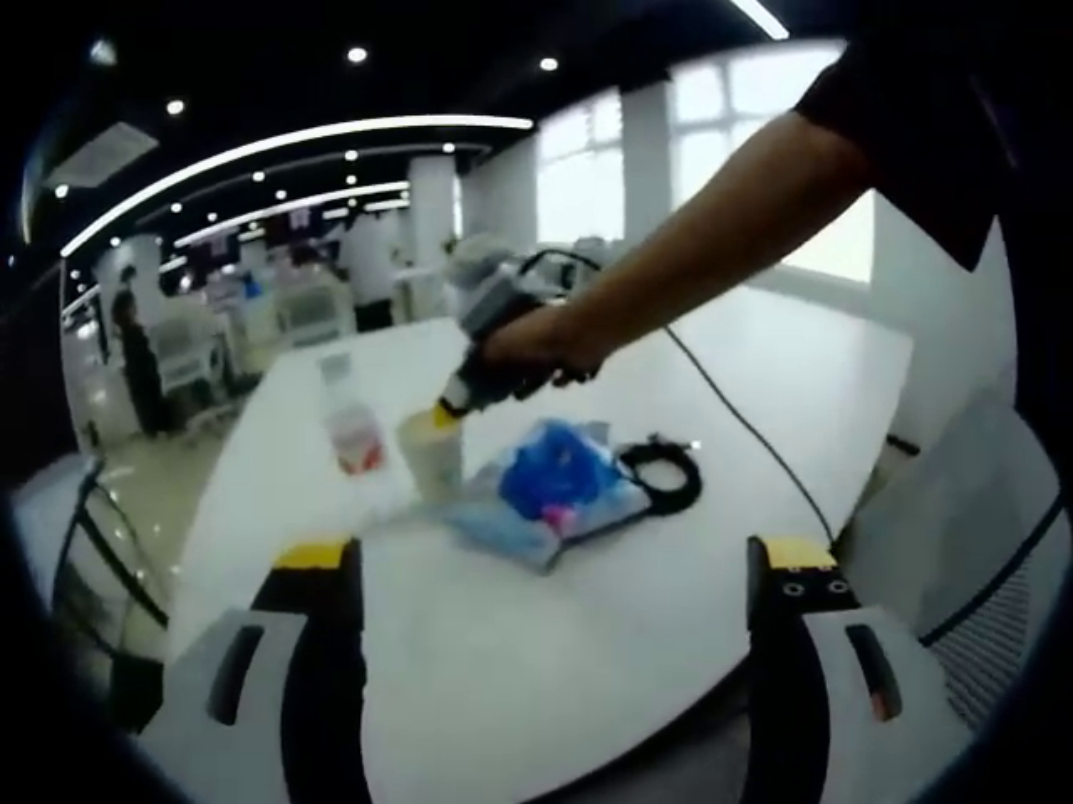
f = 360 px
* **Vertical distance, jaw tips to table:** 0.16m
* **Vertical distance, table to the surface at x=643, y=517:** 0.00m
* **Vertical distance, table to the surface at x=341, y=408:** 0.13m
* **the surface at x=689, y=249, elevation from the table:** 0.25m
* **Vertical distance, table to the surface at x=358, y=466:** 0.07m
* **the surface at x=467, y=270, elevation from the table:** 0.23m
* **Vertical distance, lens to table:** 0.25m
